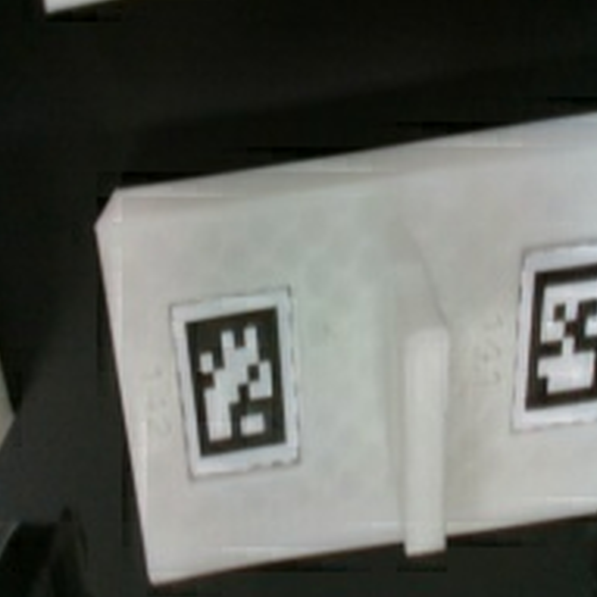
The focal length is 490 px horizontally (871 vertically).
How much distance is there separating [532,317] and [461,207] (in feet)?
0.07

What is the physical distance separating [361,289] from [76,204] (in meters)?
0.06

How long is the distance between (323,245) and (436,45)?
0.03 meters

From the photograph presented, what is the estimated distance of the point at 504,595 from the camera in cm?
14.2

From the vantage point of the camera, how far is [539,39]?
0.10m

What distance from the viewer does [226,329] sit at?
0.347 feet

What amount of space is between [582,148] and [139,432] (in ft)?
0.32

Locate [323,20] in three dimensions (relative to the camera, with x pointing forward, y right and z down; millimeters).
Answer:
(103, 5, -33)

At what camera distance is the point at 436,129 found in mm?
109

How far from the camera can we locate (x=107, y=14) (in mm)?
102

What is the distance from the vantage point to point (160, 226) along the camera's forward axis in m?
0.10

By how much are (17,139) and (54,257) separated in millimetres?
16

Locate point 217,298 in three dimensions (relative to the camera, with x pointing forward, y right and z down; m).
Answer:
(0.104, -0.017, 0.000)

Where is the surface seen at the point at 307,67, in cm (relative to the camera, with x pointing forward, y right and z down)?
(10.5, 0.2, -2.8)

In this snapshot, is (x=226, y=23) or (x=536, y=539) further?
(x=536, y=539)

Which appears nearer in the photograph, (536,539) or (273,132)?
(273,132)

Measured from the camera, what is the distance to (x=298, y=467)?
114mm

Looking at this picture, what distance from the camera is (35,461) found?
0.415 feet

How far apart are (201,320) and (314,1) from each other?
0.04 m

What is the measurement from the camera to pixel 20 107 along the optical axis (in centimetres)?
10.6

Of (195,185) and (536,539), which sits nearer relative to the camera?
(195,185)
